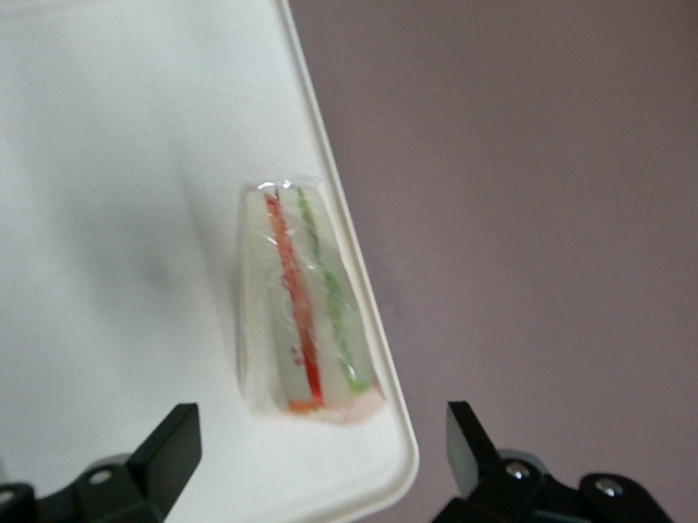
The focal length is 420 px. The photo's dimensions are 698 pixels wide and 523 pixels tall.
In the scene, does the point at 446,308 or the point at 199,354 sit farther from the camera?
the point at 446,308

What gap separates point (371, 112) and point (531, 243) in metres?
0.151

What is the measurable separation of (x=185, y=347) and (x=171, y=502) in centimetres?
16.6

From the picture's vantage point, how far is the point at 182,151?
0.886 feet

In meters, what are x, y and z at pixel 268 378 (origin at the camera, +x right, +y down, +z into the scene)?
(-0.047, 0.065, 0.234)

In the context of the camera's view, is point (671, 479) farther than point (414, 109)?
Yes

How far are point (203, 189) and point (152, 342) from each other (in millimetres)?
104

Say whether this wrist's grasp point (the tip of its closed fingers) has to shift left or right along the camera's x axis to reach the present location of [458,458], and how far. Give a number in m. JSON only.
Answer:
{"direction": "right", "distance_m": 0.040}

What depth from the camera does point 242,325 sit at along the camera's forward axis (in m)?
0.277

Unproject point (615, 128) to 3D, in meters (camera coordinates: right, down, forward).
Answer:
(0.202, -0.104, 0.321)

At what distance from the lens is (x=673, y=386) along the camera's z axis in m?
0.334

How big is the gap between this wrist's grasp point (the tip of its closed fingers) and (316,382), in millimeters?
62

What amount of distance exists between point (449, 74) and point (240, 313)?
22.2cm

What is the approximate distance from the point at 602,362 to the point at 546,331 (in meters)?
0.055

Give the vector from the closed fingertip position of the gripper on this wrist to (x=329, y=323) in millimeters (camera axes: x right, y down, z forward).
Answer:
(-3, -21, 68)

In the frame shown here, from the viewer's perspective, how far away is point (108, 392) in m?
0.264

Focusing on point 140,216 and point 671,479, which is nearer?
point 140,216

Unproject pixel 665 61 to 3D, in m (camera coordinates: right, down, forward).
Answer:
(0.245, -0.158, 0.327)

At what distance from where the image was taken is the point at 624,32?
321 mm

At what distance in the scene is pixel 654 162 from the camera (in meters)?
0.327

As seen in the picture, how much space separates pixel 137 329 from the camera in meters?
0.267

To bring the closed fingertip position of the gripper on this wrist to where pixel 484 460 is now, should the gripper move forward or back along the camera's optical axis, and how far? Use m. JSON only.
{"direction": "back", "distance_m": 0.051}

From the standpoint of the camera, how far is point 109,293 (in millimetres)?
264

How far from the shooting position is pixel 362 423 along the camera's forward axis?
0.953 feet

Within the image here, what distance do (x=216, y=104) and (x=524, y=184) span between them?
0.223 metres
